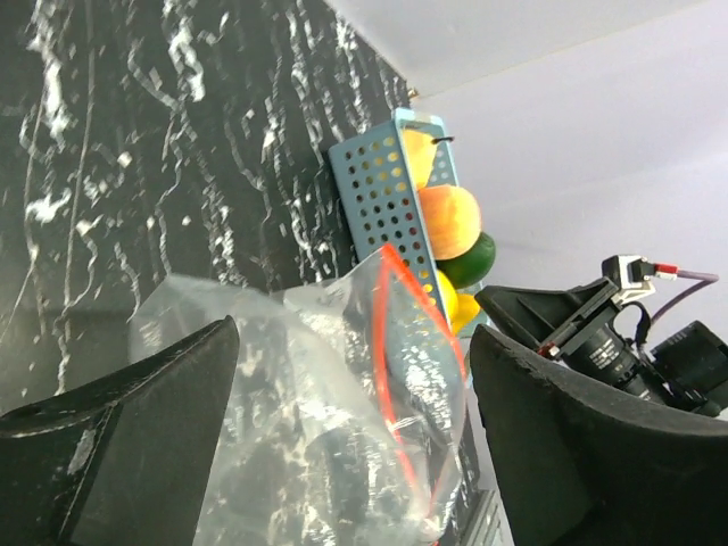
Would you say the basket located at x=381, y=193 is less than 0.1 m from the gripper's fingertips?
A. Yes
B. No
B. No
